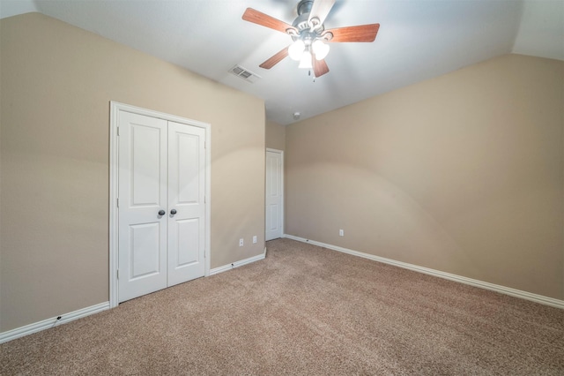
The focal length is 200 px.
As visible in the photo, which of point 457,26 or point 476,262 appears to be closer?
point 457,26

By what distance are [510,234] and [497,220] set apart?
19 centimetres

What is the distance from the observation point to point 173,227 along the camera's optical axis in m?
2.50

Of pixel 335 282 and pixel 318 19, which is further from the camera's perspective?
pixel 335 282

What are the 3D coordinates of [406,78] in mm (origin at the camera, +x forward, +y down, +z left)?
(2803, -1559, -1772)

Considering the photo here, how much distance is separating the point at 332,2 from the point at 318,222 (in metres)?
3.56

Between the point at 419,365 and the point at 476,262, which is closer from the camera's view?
the point at 419,365

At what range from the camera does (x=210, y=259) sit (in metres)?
2.81

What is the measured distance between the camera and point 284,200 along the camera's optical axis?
4.91 m

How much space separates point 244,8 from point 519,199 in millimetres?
3534

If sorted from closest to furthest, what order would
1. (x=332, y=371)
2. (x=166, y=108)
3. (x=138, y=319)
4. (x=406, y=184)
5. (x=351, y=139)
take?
1. (x=332, y=371)
2. (x=138, y=319)
3. (x=166, y=108)
4. (x=406, y=184)
5. (x=351, y=139)

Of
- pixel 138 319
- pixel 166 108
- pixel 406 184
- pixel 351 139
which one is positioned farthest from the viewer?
pixel 351 139

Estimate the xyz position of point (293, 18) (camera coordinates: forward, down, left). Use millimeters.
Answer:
(1847, -1580, -103)

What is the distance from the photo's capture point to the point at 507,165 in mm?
2334

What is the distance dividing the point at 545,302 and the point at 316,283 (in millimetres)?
2409

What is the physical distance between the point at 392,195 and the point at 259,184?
7.23ft

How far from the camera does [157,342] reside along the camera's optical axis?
161cm

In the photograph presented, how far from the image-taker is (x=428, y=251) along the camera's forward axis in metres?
2.86

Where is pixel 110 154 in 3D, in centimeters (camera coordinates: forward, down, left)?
(204, -35, 177)

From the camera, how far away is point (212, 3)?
1.65 meters

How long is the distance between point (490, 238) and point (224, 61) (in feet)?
12.8

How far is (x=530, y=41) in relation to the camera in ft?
6.54

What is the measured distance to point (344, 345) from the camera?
1.58 m
